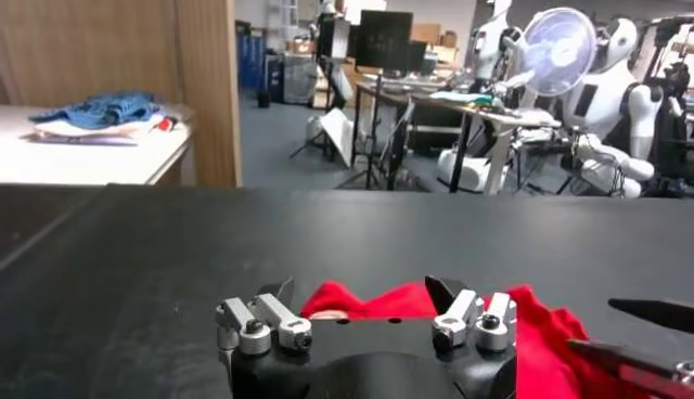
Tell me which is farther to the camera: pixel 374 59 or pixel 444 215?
pixel 374 59

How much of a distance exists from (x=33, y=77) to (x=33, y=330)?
118.2cm

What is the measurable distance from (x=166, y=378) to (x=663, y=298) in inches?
21.20

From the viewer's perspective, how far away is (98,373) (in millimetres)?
261

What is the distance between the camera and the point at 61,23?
107.5 centimetres

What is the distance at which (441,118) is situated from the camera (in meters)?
4.044

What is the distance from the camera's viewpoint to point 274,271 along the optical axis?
399 millimetres

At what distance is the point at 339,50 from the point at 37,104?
7.146 ft

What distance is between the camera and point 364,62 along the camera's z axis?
218.3cm

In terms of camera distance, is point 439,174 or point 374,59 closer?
point 374,59

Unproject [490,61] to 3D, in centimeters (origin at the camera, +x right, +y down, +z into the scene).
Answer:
(110.0, -107.2, 272.4)

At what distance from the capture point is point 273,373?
144 mm

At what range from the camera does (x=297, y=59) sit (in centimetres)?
570.2

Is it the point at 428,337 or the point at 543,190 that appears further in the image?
the point at 543,190

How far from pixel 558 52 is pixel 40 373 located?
1.848m

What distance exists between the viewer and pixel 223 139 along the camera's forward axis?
1.024 meters

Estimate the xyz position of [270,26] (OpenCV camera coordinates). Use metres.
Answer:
(-1.329, -2.995, 6.099)

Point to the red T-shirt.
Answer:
(371, 299)
